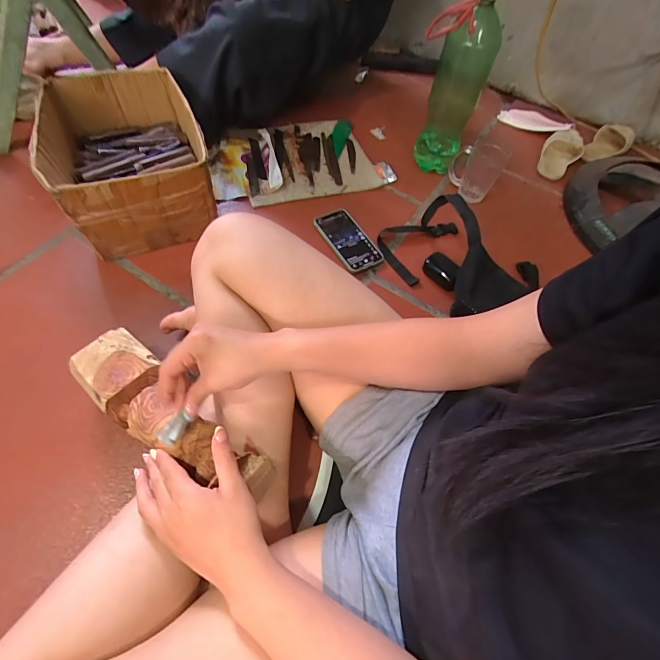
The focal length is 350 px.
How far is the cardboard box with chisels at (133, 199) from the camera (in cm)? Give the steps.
Edge pixels: (122, 70), (122, 257)
True size across the line of sight ≈ 35.6 cm
Apparent size = 257 - 70 = 187 px
Depth = focal length * true size / apparent size = 350 * 35.6 / 187 = 66.6 cm
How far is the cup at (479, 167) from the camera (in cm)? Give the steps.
Edge pixels: (503, 145), (464, 200)
True size across the line of sight ≈ 15.1 cm
Apparent size = sqrt((503 - 464)^2 + (200 - 145)^2) = 67 px
Depth = focal length * true size / apparent size = 350 * 15.1 / 67 = 78.9 cm
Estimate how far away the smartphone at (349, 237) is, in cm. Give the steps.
Edge pixels: (327, 213), (370, 269)
True size across the line of sight ≈ 14.2 cm
Apparent size = sqrt((370 - 327)^2 + (269 - 213)^2) = 71 px
Depth = focal length * true size / apparent size = 350 * 14.2 / 71 = 70.0 cm
